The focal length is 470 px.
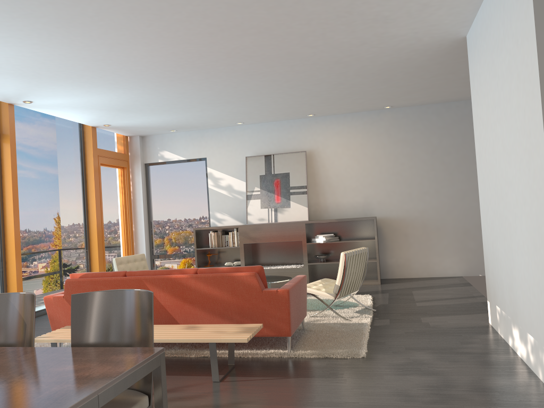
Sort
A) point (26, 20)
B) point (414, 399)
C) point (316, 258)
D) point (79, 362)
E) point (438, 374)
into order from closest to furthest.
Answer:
point (79, 362), point (414, 399), point (438, 374), point (26, 20), point (316, 258)

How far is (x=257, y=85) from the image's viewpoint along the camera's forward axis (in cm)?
661

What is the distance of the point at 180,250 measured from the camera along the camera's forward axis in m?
9.79

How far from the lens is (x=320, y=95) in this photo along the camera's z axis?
7415mm

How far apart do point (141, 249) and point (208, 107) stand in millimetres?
3689

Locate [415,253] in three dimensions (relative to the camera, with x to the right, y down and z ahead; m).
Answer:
(2.62, 0.98, 8.63)

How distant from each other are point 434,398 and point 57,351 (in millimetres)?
2416

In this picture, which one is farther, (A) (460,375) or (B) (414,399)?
(A) (460,375)

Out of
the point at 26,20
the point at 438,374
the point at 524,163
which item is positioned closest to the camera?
the point at 524,163

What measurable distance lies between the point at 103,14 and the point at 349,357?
371 cm

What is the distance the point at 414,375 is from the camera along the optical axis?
3655mm

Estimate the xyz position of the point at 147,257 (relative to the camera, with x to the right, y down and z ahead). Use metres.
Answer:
(-2.59, 1.21, 9.82)

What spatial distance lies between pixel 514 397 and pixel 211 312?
2576 mm

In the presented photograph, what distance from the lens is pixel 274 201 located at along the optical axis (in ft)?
29.4

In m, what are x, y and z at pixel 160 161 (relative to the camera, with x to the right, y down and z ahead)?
(-2.33, -0.81, 9.84)

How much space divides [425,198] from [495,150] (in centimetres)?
445

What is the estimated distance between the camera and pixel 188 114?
26.8ft

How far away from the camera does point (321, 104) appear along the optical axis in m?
8.04

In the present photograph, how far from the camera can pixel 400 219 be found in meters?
8.70

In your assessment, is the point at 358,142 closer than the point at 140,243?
Yes

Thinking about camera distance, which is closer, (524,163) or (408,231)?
(524,163)

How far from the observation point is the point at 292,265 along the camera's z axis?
27.8 ft

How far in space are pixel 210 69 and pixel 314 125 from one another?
12.1 ft
